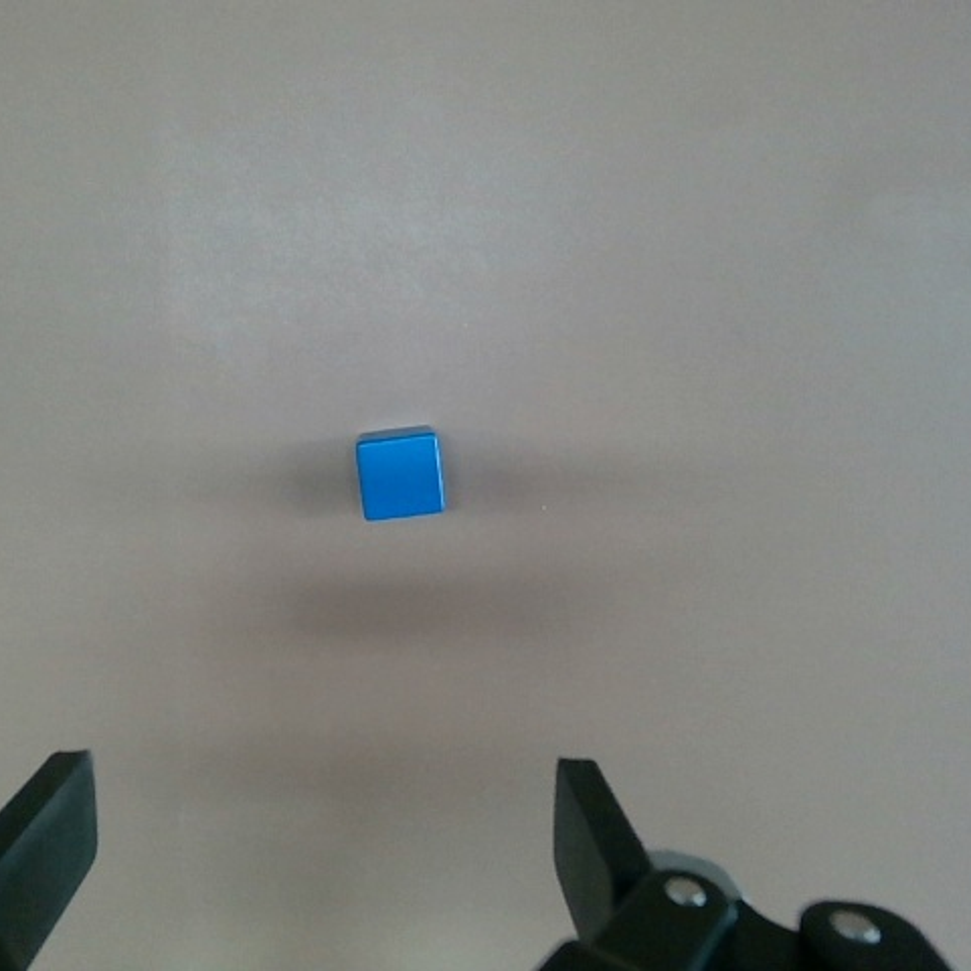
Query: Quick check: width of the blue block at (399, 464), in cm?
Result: 4.9 centimeters
